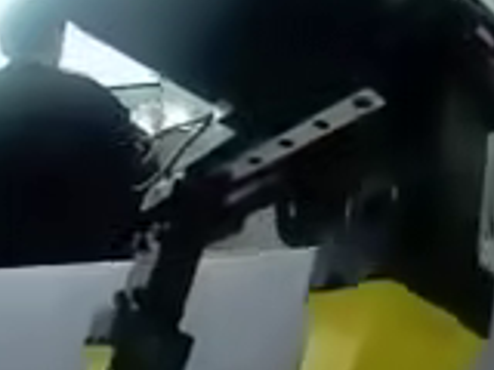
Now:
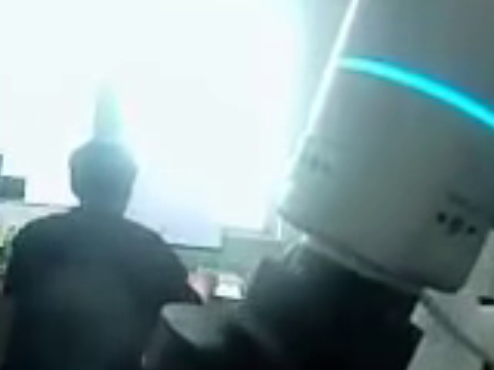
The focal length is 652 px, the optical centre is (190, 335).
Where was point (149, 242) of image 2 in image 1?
[87, 89]
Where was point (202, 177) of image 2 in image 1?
hidden
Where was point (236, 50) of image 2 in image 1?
out of view
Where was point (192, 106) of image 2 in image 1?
out of view
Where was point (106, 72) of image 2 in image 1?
out of view
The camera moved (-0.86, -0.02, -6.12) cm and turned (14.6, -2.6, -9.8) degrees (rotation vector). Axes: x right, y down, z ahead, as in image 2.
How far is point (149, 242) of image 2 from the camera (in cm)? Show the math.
Same point in image 1: (87, 89)
Lens distortion: too large to triangulate
Estimated depth ≈ 180.4 cm
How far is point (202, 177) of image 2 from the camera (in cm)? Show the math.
Same point in image 1: hidden, so can't triangulate
Estimated depth ≈ 280.5 cm
